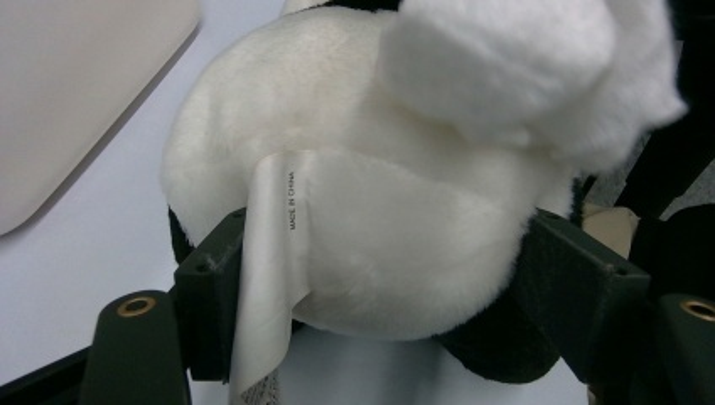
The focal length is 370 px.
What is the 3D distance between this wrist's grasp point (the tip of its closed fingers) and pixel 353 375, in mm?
95

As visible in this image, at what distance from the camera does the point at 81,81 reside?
0.218 m

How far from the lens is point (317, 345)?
18.0 cm

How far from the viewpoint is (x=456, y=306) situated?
0.087m

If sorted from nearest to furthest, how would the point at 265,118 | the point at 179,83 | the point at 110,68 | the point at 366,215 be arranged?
the point at 366,215 < the point at 265,118 < the point at 110,68 < the point at 179,83

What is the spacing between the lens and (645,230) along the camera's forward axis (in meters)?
0.336

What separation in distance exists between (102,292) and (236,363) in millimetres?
170

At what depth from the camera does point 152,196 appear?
0.228 meters

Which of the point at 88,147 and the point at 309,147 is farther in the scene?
the point at 88,147

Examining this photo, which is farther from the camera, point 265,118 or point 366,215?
point 265,118

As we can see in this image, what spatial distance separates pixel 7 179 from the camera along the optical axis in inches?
7.72

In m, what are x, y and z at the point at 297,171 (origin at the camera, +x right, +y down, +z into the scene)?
(-0.014, -0.007, 0.086)

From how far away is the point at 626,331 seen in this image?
0.206ft

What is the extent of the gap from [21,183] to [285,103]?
195 mm

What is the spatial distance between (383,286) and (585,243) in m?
0.042

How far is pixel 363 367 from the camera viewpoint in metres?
0.174

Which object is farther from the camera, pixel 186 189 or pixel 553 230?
pixel 186 189

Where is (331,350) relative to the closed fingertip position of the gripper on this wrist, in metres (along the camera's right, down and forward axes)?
(-0.022, 0.065, 0.065)

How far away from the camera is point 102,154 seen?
24.5 centimetres

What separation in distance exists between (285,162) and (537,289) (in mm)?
64

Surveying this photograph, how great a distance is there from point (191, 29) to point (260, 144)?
26.5 centimetres

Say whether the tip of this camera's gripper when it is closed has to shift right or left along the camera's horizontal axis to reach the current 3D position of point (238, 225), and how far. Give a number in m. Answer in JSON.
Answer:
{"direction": "left", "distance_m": 0.036}

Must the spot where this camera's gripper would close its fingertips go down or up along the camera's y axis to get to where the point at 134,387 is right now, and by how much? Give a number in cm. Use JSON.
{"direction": "down", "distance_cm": 1.6}

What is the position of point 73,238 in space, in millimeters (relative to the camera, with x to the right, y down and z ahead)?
(-167, 21, 213)

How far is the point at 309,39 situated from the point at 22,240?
221mm

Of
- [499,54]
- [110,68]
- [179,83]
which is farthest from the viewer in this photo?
[179,83]

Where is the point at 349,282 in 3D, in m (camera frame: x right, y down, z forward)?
(-0.002, 0.018, 0.085)
